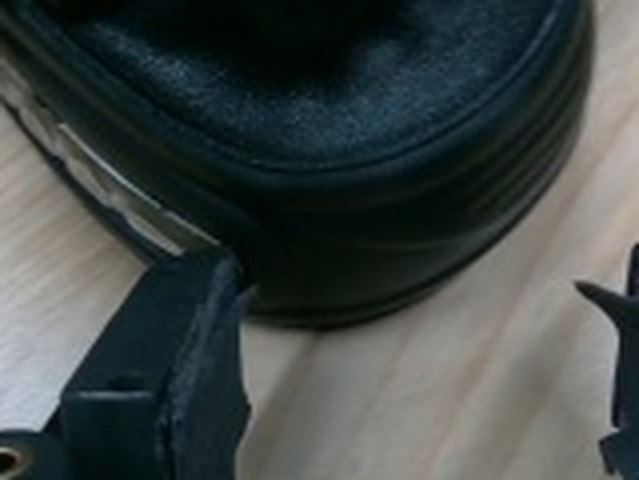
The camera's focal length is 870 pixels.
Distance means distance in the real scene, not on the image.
Length of the straight line joining the spot at pixel x=421, y=362 and the spot at pixel x=429, y=74? Use a full sentence.
=> The direct distance between the spot at pixel x=421, y=362 and the spot at pixel x=429, y=74 works out to 4.0 cm.
Need depth of the spot at pixel x=569, y=86 from the camera. Use a full sentence.
=> The spot at pixel x=569, y=86 is at a depth of 9.9 cm.
From where this photo was taken, how far away is the spot at pixel x=421, y=362? Use a full sentence.
=> The camera depth at the spot at pixel x=421, y=362 is 11.4 cm.
Estimate the camera's range to the spot at pixel x=81, y=102. Use a full sentence.
=> The distance from the camera to the spot at pixel x=81, y=102 is 9.3 cm.
Looking at this photo, what's the depth of the spot at pixel x=197, y=390? Use a full sentence.
=> From the look of it, the spot at pixel x=197, y=390 is 7.1 cm from the camera.
What's the range from the camera to the spot at pixel x=593, y=190? Use a full sentence.
=> The spot at pixel x=593, y=190 is at a depth of 12.4 cm.
Which object, the spot at pixel x=149, y=458 or the spot at pixel x=429, y=74, has more distance to the camera? Use a full sentence.
=> Between the spot at pixel x=149, y=458 and the spot at pixel x=429, y=74, the object deeper in the scene is the spot at pixel x=429, y=74.
